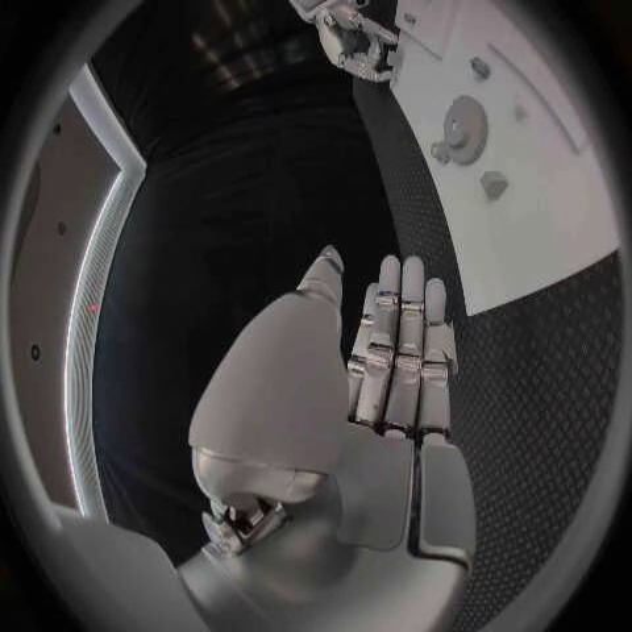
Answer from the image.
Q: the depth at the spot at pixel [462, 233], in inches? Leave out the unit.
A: 5.8
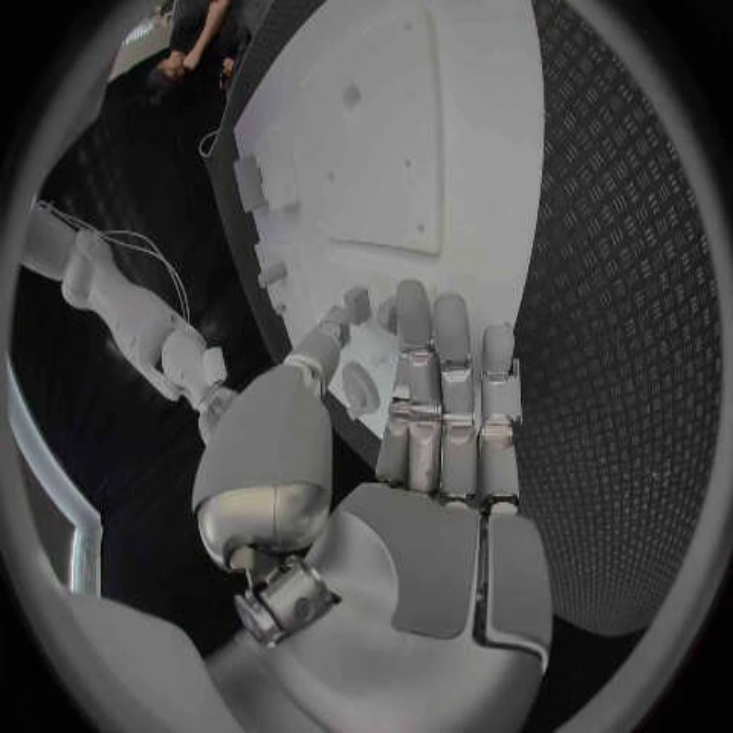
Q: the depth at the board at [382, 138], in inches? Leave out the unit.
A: 3.6
